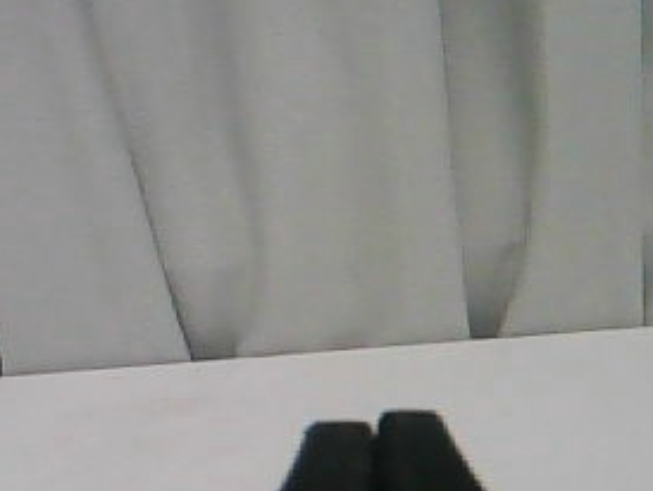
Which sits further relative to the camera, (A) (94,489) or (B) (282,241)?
(B) (282,241)

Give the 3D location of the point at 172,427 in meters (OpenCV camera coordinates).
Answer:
(-0.086, 0.102, 0.665)

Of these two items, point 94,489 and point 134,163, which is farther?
point 134,163

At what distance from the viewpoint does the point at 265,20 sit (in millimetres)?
627

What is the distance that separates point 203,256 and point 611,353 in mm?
249

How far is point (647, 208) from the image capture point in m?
0.671

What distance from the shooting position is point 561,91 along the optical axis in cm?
61.8

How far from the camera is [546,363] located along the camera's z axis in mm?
673

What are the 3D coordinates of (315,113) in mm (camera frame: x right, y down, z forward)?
(-6, -73, 647)

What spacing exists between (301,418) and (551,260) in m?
0.169

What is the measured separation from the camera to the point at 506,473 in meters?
0.584

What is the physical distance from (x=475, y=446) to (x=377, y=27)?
228 mm

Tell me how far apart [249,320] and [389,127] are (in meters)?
0.156

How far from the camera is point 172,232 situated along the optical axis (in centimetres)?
69.3

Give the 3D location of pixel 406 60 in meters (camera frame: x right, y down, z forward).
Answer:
(0.043, -0.099, 0.624)

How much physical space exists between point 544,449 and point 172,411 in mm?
217

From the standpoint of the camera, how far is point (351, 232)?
0.678m

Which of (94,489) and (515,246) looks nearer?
(94,489)

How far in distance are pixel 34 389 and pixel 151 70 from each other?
0.709 ft

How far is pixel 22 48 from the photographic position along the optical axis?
0.637m

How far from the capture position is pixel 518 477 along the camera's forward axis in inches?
22.84
